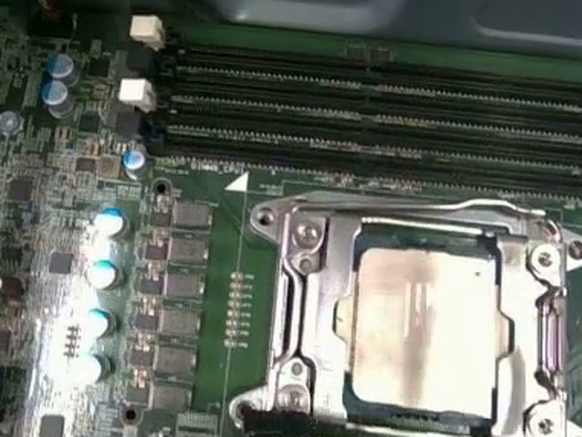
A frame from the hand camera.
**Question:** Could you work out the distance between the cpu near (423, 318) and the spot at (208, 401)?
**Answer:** approx 66 millimetres

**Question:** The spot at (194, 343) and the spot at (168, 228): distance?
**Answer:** Just about 35 millimetres.

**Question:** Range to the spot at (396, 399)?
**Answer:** 171 millimetres from the camera.

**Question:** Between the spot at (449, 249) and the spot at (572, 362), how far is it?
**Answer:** 49 millimetres

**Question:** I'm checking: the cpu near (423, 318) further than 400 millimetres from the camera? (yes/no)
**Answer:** No

